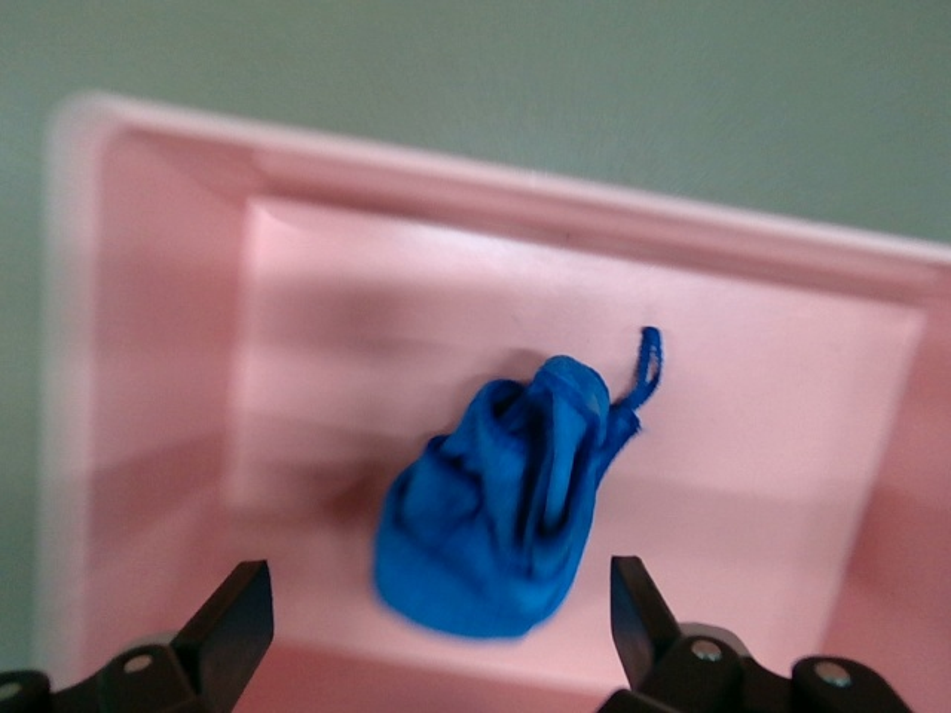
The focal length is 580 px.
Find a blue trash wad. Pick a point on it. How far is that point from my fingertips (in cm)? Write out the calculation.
Where the fingertips would meet: at (441, 568), depth: about 16.4 cm
Blue trash wad: at (505, 513), depth: about 22.3 cm
Ahead = object depth - fingertip depth = 22.3 - 16.4 = 5.9 cm
Right of the fingertips: about 2.1 cm
Down from the fingertips: about 0.0 cm
Distance = sqrt(ahead^2 + right^2 + down^2) = sqrt(5.9^2 + 2.1^2 + 0.0^2) = 6.3 cm
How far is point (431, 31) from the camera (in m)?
0.234
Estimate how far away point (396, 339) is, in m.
0.257
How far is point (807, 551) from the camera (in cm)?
27.4
